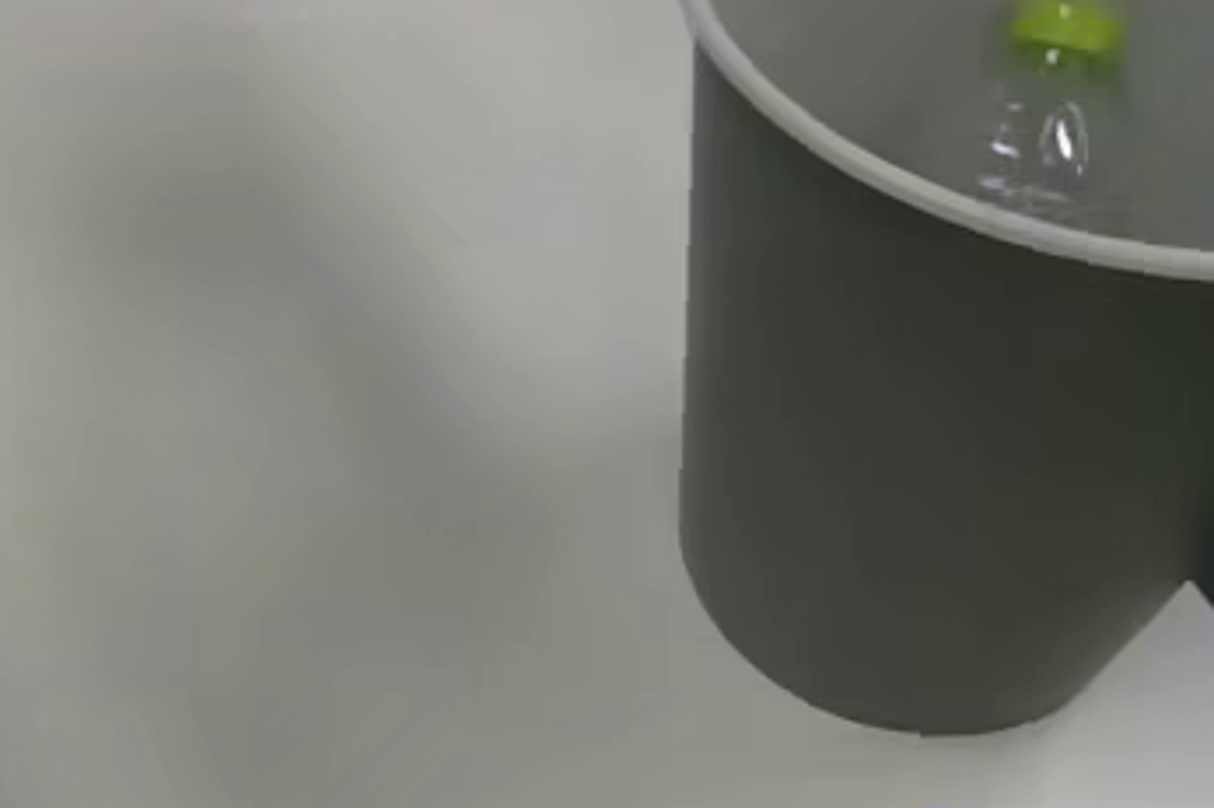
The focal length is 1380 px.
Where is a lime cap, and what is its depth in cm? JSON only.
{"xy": [1037, 22], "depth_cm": 40.8}
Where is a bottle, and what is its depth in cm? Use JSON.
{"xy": [1061, 124], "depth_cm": 41.4}
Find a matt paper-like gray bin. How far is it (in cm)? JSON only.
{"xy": [897, 449], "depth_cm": 33.7}
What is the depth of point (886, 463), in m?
0.344
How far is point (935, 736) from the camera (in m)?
0.445
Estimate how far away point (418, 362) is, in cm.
56.0
